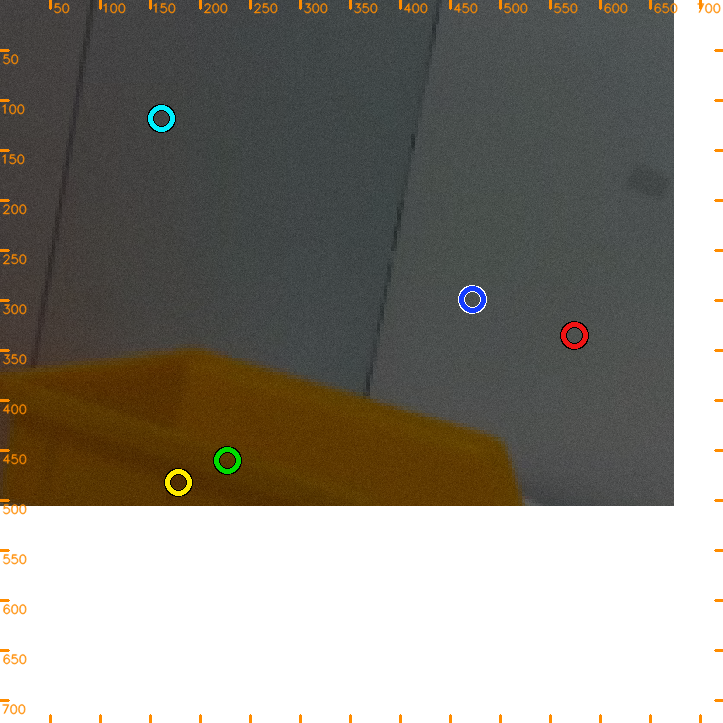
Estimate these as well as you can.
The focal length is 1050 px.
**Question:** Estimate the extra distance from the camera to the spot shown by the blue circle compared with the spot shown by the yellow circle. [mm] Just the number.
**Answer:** 467

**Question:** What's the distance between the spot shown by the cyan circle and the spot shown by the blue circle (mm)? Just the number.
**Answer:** 377

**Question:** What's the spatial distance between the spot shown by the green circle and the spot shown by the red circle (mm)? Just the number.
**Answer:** 500

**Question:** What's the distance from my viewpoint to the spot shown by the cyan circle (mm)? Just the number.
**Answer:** 595

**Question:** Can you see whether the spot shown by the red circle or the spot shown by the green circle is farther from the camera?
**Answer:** spot shown by the red circle

